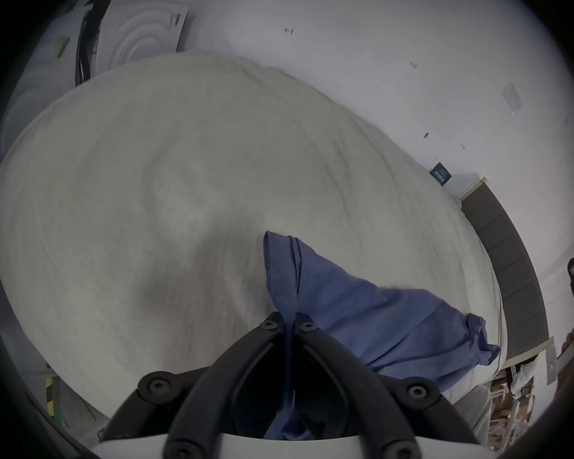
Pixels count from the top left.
1. Depth estimate for point (417, 160), please.
(A) 169 centimeters (B) 51 centimeters (C) 93 centimeters (D) 306 centimeters
(C) 93 centimeters
2. Depth estimate for point (271, 147), please.
(A) 25 centimeters (B) 37 centimeters (C) 17 centimeters (D) 55 centimeters
(A) 25 centimeters
3. Depth estimate for point (306, 235), please.
(A) 11 centimeters (B) 19 centimeters
(B) 19 centimeters
4. Depth estimate for point (229, 216), please.
(A) 11 centimeters (B) 7 centimeters (C) 17 centimeters
(C) 17 centimeters
5. Depth estimate for point (342, 120), please.
(A) 27 centimeters (B) 52 centimeters (C) 100 centimeters
(B) 52 centimeters
6. Depth estimate for point (226, 126), please.
(A) 14 centimeters (B) 24 centimeters (C) 9 centimeters
(B) 24 centimeters
